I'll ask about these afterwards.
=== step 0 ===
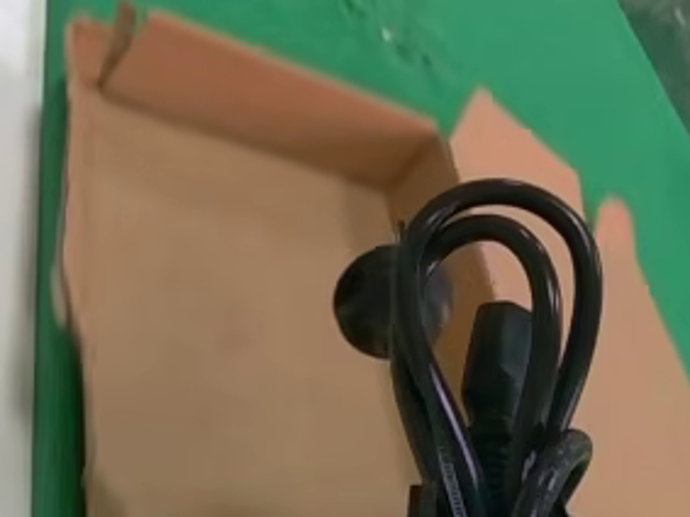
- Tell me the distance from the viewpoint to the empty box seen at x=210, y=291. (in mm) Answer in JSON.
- {"answer_mm": 430}
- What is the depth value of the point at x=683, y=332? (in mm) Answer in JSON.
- {"answer_mm": 646}
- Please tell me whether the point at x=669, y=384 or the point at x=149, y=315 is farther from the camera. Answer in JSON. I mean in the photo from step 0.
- {"answer": "point at x=669, y=384"}
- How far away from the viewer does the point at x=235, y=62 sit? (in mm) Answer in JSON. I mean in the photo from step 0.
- {"answer_mm": 454}
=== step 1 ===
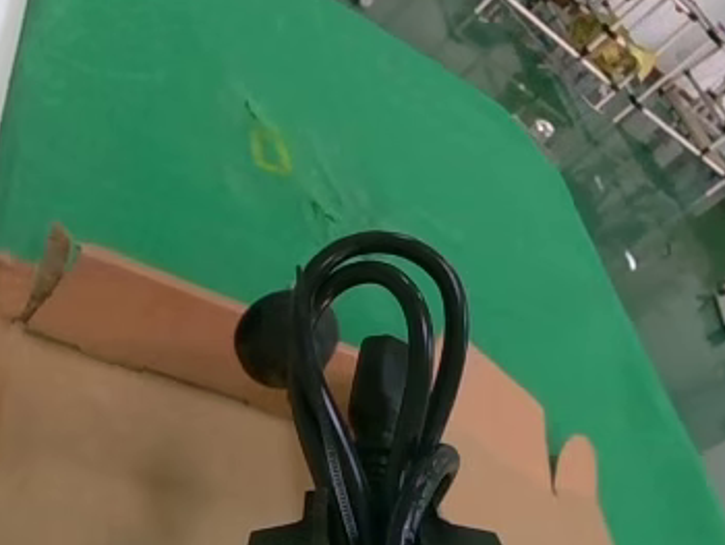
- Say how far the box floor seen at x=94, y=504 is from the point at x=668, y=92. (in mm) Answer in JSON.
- {"answer_mm": 5602}
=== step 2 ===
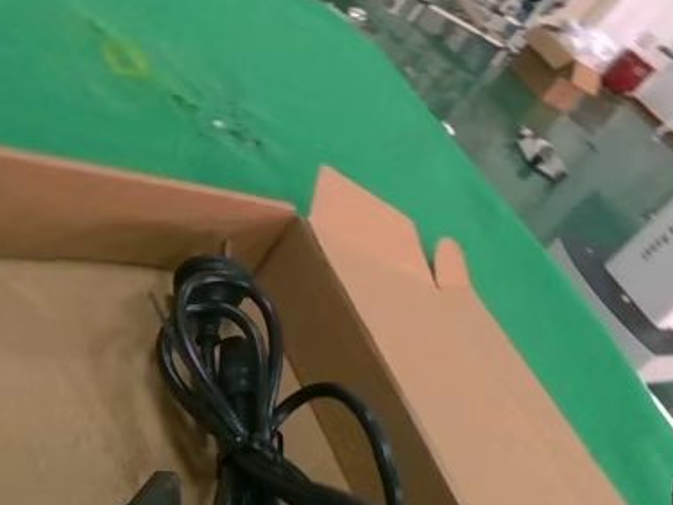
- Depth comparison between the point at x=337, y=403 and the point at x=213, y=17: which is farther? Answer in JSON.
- {"answer": "point at x=213, y=17"}
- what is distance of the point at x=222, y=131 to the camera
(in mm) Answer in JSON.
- {"answer_mm": 514}
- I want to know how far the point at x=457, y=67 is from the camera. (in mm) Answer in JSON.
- {"answer_mm": 4470}
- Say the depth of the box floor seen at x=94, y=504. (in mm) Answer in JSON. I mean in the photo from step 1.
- {"answer_mm": 305}
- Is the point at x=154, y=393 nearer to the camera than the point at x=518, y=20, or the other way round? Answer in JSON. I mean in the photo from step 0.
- {"answer": "point at x=154, y=393"}
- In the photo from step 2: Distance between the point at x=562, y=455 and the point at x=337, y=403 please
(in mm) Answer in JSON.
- {"answer_mm": 189}
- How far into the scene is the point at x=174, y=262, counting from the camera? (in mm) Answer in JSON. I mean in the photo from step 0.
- {"answer_mm": 426}
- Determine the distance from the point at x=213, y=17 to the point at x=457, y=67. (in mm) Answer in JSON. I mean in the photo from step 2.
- {"answer_mm": 4046}
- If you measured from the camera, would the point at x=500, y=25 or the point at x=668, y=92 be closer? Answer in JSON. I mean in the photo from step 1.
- {"answer": "point at x=500, y=25"}
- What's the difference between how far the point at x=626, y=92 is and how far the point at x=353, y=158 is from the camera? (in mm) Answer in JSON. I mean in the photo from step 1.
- {"answer_mm": 4255}
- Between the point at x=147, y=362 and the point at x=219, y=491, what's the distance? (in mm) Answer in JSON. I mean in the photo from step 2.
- {"answer_mm": 78}
